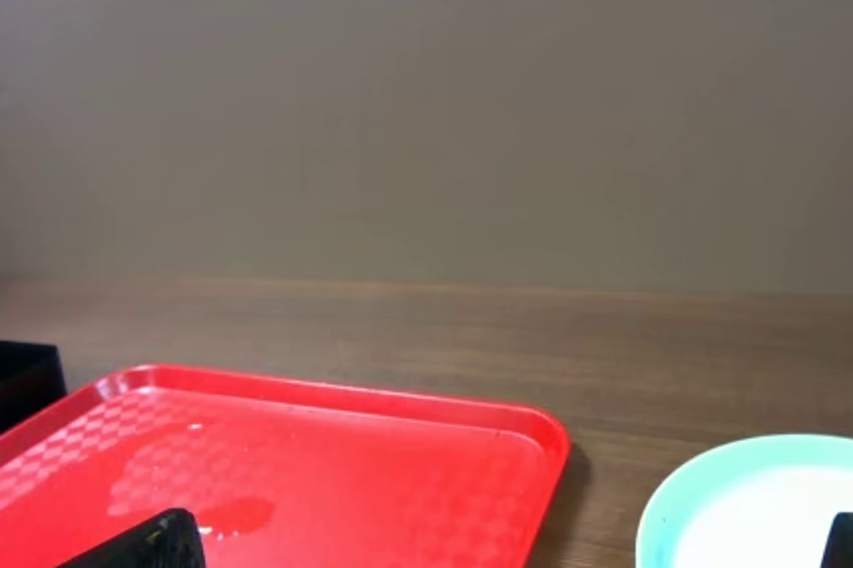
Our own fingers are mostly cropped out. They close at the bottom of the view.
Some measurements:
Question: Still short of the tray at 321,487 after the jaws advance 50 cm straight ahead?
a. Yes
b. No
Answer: b

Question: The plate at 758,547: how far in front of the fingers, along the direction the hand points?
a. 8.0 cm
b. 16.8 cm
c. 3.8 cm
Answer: b

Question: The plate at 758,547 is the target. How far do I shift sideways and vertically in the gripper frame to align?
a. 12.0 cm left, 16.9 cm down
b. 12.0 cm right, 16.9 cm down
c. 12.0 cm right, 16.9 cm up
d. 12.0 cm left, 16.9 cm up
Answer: b

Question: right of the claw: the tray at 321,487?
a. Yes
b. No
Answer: b

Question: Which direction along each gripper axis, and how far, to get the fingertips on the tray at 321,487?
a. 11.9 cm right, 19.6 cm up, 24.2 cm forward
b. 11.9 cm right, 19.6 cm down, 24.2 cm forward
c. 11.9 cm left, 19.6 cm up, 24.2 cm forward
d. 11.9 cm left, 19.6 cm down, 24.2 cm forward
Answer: d

